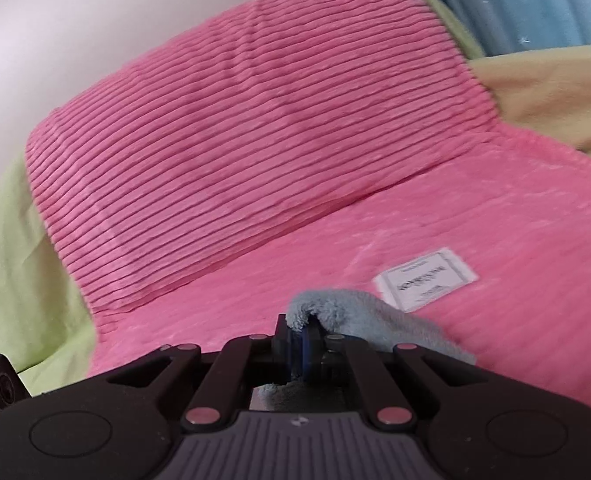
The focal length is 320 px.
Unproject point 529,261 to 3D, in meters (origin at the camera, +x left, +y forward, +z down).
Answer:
(-0.181, 0.209, 0.016)

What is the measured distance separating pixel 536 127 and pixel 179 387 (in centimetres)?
53.4

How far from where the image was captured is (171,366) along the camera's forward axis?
73mm

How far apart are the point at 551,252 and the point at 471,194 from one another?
0.143 meters

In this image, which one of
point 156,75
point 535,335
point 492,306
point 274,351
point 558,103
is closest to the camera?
point 274,351

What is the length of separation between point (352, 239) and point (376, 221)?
1.52 inches

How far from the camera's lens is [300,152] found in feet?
1.688

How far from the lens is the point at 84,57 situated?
0.631 m

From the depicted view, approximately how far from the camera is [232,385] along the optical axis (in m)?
0.068

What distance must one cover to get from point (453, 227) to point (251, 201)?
0.306 meters

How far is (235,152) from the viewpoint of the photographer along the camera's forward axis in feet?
1.648

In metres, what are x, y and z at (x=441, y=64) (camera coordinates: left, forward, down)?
(-0.263, 0.495, -0.320)

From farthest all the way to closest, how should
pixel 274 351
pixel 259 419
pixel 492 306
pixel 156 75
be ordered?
pixel 156 75 → pixel 492 306 → pixel 274 351 → pixel 259 419

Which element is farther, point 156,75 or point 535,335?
point 156,75

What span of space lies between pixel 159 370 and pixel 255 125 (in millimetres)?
485

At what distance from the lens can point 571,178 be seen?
24.7 cm

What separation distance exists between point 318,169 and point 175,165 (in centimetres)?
22.6

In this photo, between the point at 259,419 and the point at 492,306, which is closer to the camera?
the point at 259,419

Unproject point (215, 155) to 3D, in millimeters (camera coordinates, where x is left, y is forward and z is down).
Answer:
(126, 496, -133)

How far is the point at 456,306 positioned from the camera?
0.721ft

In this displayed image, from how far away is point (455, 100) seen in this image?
19.72 inches

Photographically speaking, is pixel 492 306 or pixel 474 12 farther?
pixel 474 12

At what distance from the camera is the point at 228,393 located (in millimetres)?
64
